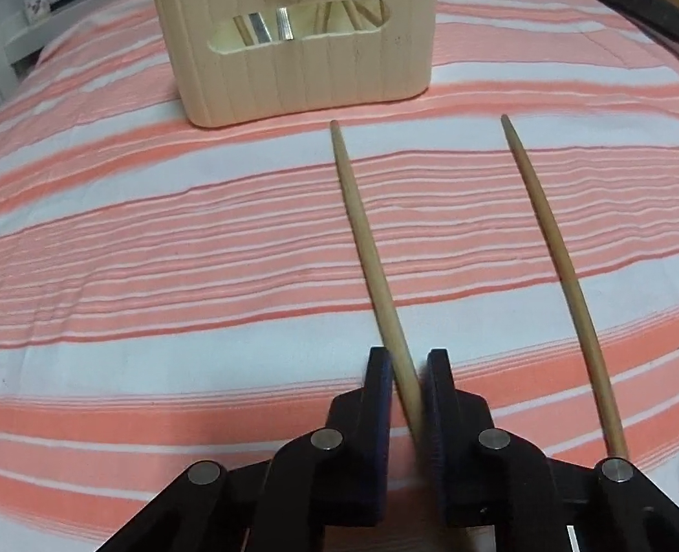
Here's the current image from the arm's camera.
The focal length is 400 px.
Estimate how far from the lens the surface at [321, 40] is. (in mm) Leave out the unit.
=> 185
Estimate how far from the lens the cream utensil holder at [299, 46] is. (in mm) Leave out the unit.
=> 187
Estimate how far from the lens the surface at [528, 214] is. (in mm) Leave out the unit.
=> 159
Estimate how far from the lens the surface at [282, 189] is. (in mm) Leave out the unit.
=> 182
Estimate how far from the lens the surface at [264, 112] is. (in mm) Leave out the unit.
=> 217
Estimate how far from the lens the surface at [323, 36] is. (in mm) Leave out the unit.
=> 183
